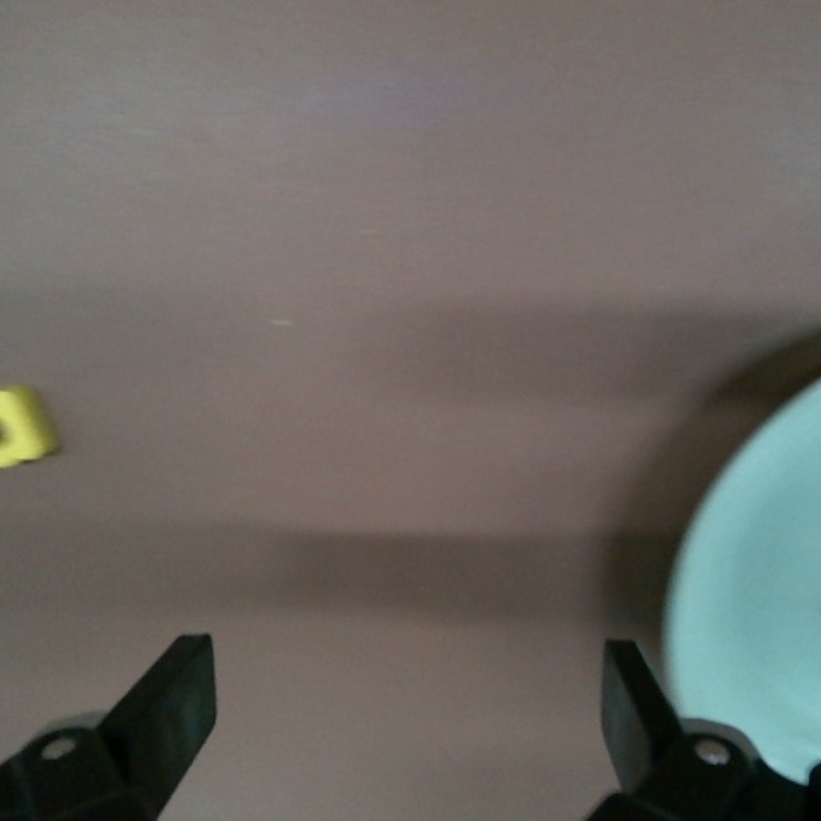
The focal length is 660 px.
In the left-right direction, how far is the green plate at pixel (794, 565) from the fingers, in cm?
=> right 12.9
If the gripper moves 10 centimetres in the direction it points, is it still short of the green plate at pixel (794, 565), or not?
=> No.
